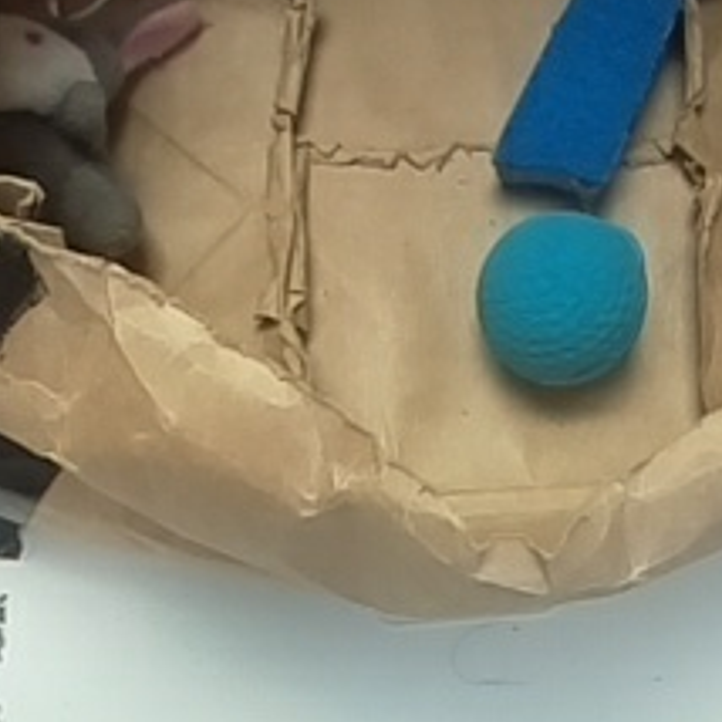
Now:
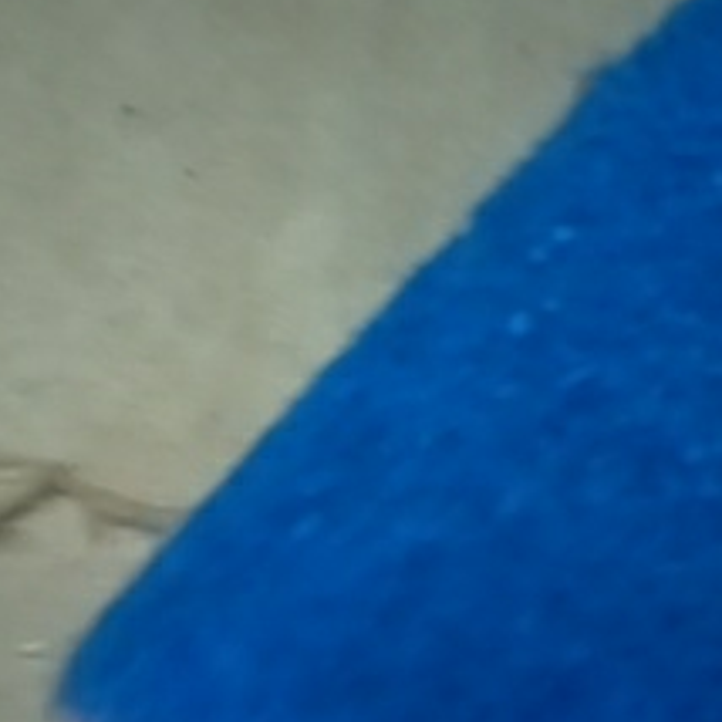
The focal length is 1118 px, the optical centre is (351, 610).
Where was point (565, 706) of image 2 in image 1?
[583, 127]
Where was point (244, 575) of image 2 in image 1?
[522, 122]
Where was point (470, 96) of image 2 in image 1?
[520, 37]
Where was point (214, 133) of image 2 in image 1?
[466, 60]
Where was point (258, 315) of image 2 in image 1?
[489, 96]
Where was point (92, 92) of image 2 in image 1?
[436, 58]
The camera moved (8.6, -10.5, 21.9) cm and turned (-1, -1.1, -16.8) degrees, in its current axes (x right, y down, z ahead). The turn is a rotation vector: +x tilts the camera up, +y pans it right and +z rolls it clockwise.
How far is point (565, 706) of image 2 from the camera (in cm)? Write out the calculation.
In image 1: (583, 127)
Lens distortion: too large to triangulate
Depth ~ 4.8 cm
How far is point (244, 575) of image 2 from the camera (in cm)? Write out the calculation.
In image 1: (522, 122)
Lens distortion: too large to triangulate
Depth ~ 4.9 cm
